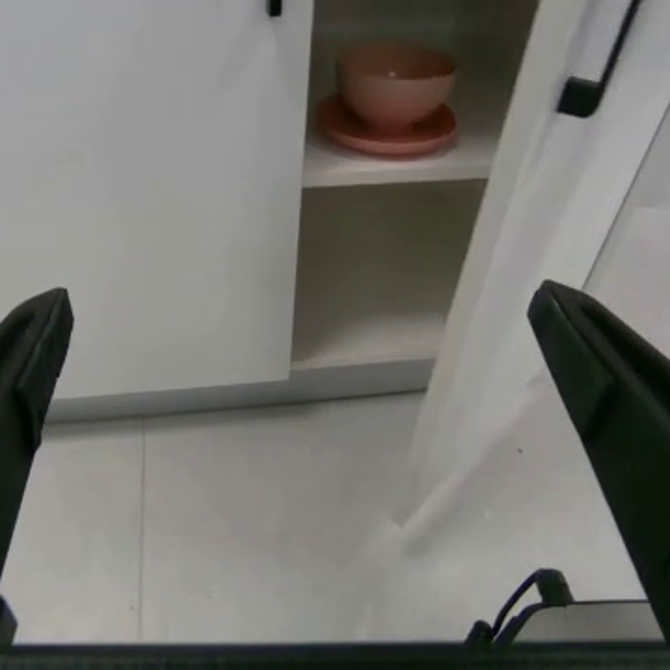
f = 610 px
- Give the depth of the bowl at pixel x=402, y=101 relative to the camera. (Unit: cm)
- 68.8 centimeters
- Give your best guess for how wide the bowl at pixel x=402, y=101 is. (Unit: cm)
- 12.6 centimeters
